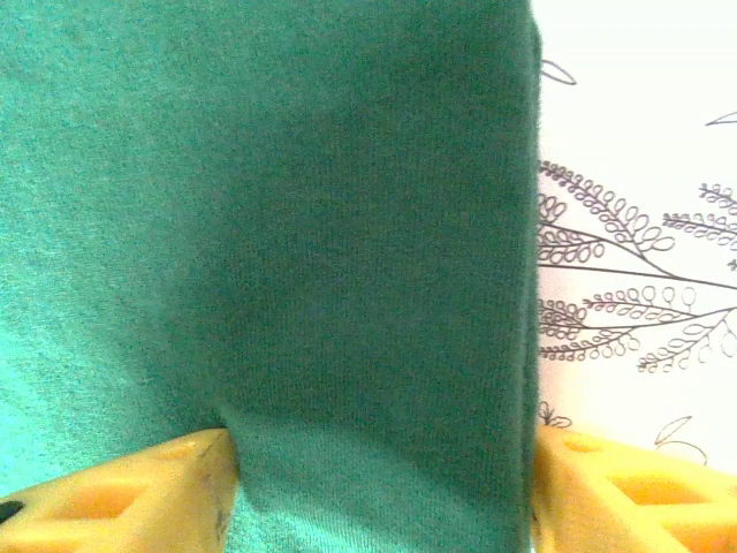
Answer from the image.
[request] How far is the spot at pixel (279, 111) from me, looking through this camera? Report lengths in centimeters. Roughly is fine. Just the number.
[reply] 8
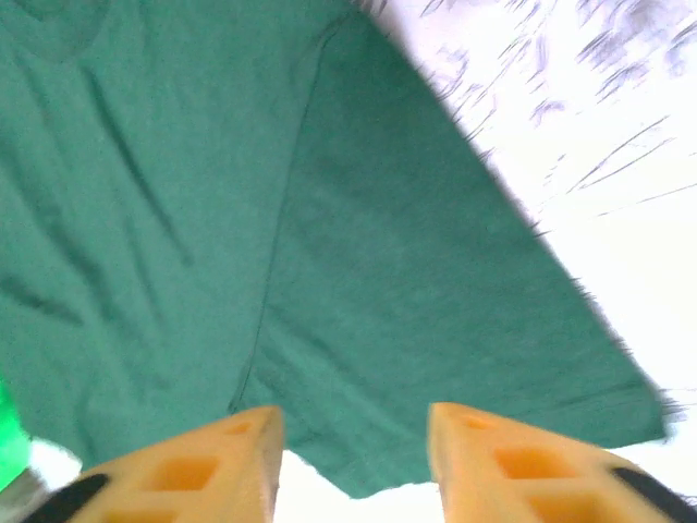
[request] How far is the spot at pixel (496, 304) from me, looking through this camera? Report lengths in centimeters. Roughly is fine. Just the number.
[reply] 17
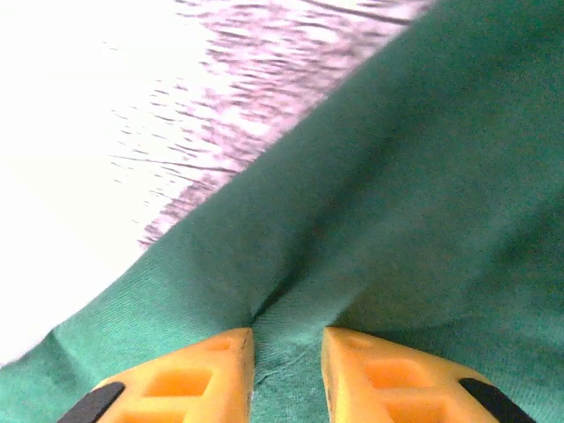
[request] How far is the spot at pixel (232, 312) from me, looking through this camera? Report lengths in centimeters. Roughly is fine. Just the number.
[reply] 9
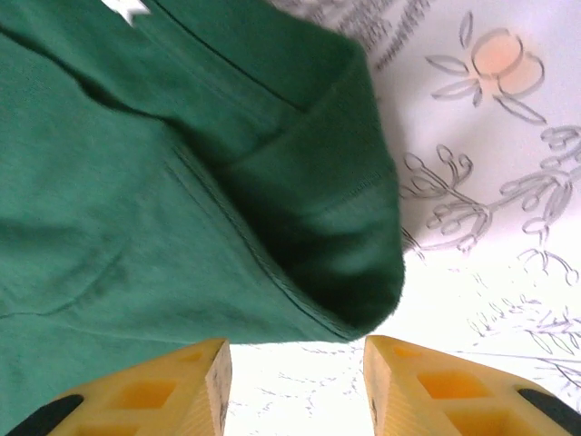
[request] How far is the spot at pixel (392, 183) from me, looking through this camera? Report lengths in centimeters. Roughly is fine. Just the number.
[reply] 10
